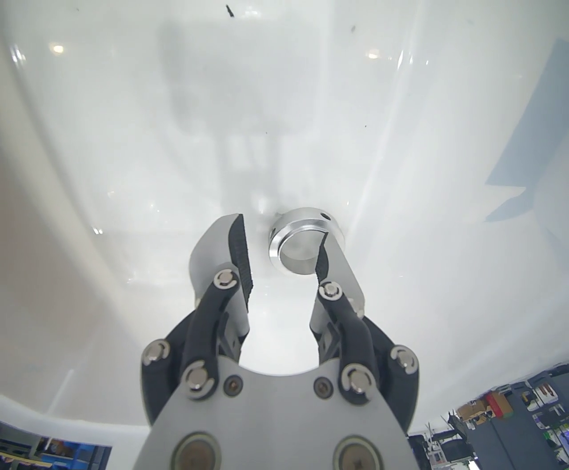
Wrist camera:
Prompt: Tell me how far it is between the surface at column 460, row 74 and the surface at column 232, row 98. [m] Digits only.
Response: 0.103

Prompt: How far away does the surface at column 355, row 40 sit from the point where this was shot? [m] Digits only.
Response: 0.080

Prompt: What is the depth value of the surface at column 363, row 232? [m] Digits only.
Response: 0.140

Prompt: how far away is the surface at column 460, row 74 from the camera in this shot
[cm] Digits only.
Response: 8.7

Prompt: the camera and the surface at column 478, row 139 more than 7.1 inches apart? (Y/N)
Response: N

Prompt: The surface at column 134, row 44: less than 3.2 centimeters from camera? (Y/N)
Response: N

